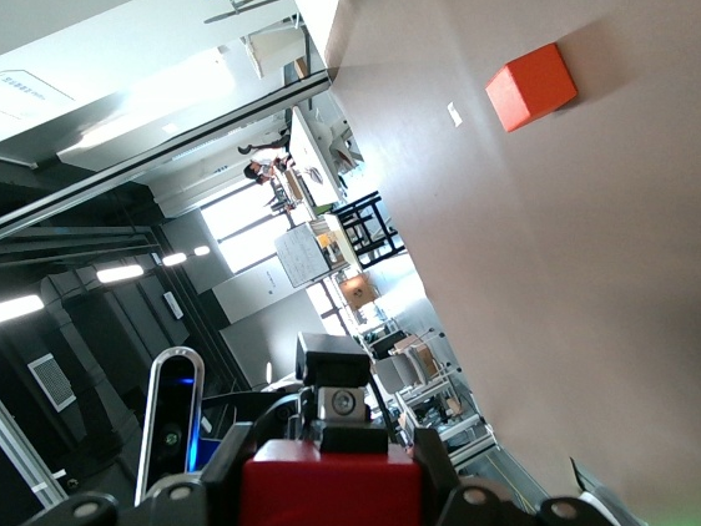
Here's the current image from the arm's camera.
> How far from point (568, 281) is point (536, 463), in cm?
70.0 centimetres.
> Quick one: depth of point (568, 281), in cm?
56.5 centimetres.
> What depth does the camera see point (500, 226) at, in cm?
68.2 centimetres.
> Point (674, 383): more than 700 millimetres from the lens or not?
Nope.
